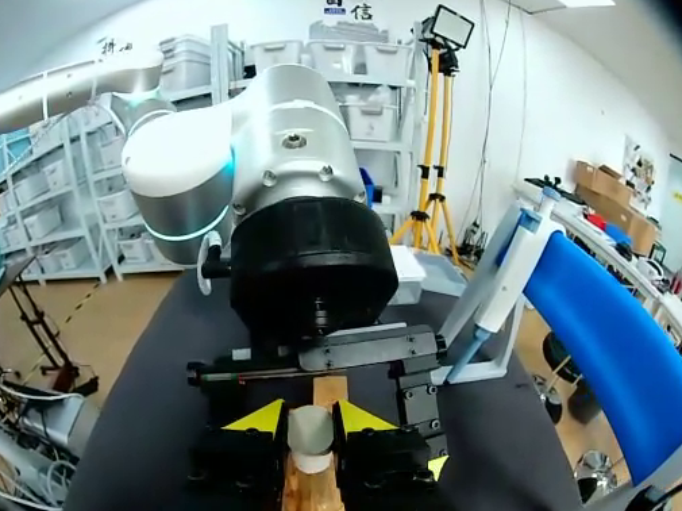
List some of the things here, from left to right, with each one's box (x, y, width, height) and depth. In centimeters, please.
- white plastic storage bin: [54, 238, 36, 32]; 201.4 cm
- white plastic storage bin: [90, 138, 34, 34]; 151.1 cm
- white plastic storage bin: [99, 189, 39, 33]; 169.2 cm
- white plastic storage bin: [117, 234, 36, 31]; 198.6 cm
- white plastic storage bin: [340, 103, 57, 39]; 136.9 cm
- white plastic storage bin: [389, 246, 38, 60]; 50.5 cm
- yellow tripod: [390, 47, 69, 217]; 166.1 cm

